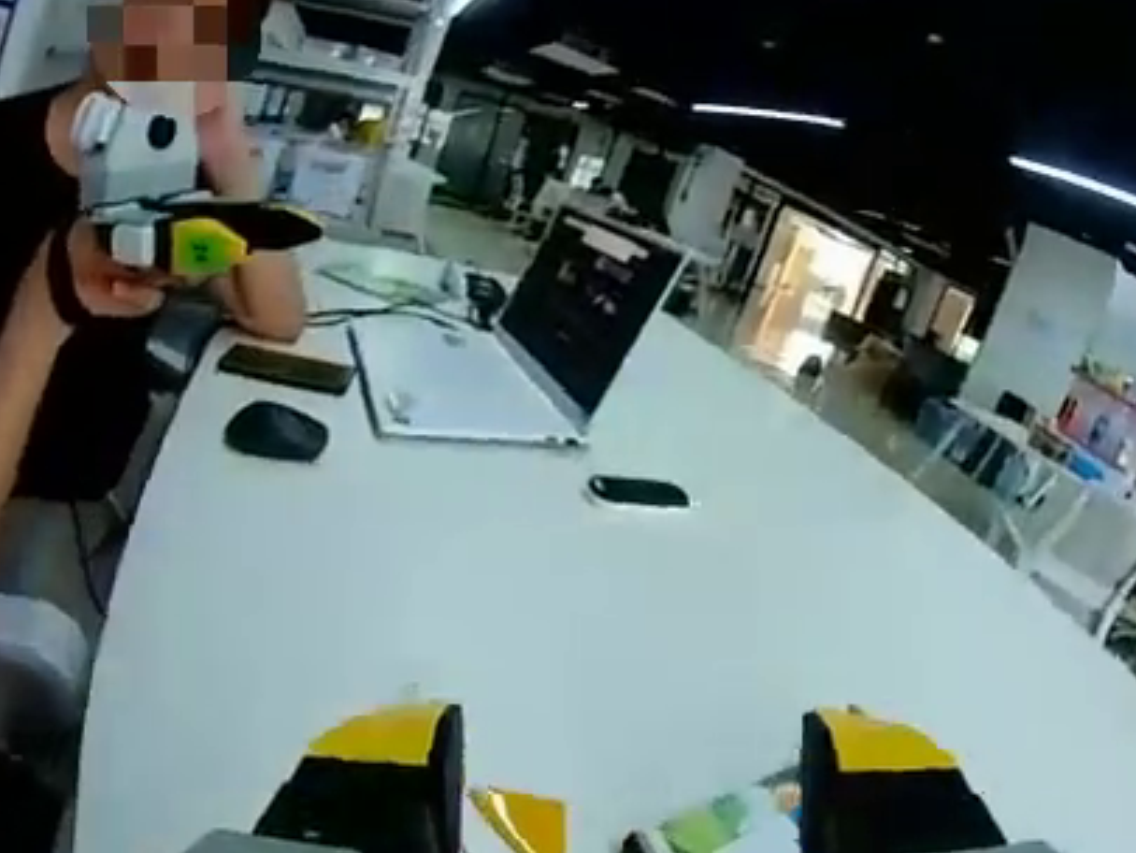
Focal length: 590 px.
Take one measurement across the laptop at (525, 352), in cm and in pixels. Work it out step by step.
Actual size: about 37.8 cm
Edges: (380, 431), (682, 268)
Apparent size = sqrt((682 - 380)^2 + (431 - 268)^2) = 343 px
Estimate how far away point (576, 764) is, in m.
0.314
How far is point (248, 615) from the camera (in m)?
0.312
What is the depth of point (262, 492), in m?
0.422
